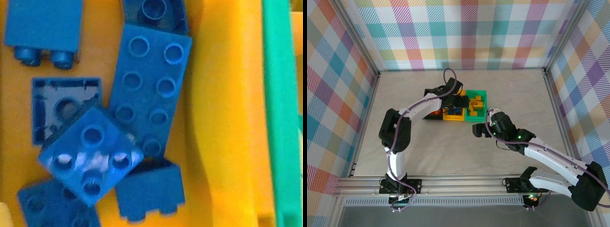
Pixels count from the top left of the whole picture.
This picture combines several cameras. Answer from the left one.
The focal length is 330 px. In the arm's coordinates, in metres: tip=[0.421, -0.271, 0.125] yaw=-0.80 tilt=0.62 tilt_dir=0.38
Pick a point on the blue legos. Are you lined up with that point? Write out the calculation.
Blue legos: at (152, 83)
Going straight down, the gripper lands at: (138, 185)
Offset right in the picture ≈ 0.006 m
Offset up in the picture ≈ 0.048 m
Picture right, in the arm's axes = (cos(yaw), sin(yaw)) = (cos(-0.80), sin(-0.80)) = (0.697, -0.717)
Picture up, in the arm's axes = (-sin(yaw), cos(yaw)) = (0.717, 0.697)
Move = offset right · picture right + offset up · picture up = 0.006 · (0.697, -0.717) + 0.048 · (0.717, 0.697) = (0.039, 0.029) m
Target = tip + move = (0.421, -0.271) + (0.039, 0.029) = (0.460, -0.242) m
Length of the move = √(0.039² + 0.029²) = 0.049 m
Lined up (within 0.02 m)? 0.049 ≥ 0.02, so no
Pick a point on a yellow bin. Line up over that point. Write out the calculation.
Yellow bin: at (221, 21)
Going straight down, the gripper lands at: (138, 185)
Offset right in the picture ≈ 0.031 m
Offset up in the picture ≈ 0.073 m
Picture right, in the arm's axes = (cos(yaw), sin(yaw)) = (cos(-0.80), sin(-0.80)) = (0.697, -0.717)
Picture up, in the arm's axes = (-sin(yaw), cos(yaw)) = (0.717, 0.697)
Move = offset right · picture right + offset up · picture up = 0.031 · (0.697, -0.717) + 0.073 · (0.717, 0.697) = (0.074, 0.029) m
Target = tip + move = (0.421, -0.271) + (0.074, 0.029) = (0.495, -0.242) m
Length of the move = √(0.074² + 0.029²) = 0.079 m
Already lined up (within 0.02 m)? 0.079 ≥ 0.02, so no
